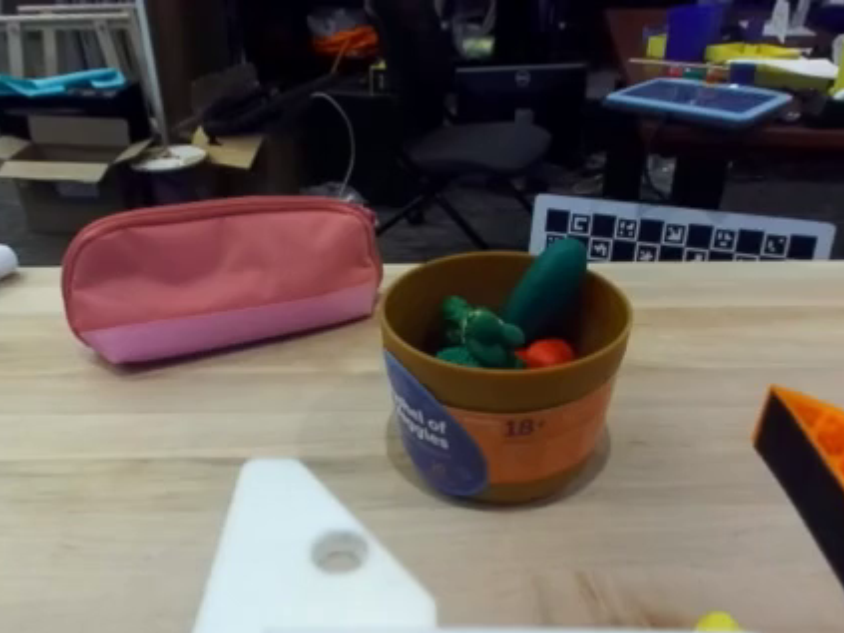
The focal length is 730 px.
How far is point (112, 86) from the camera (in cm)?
322.0
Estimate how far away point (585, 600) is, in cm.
35.6
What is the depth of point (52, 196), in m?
3.169
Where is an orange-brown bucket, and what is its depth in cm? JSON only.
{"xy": [499, 380], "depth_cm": 35.5}
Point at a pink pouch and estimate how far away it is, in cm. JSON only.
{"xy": [222, 270], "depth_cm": 53.6}
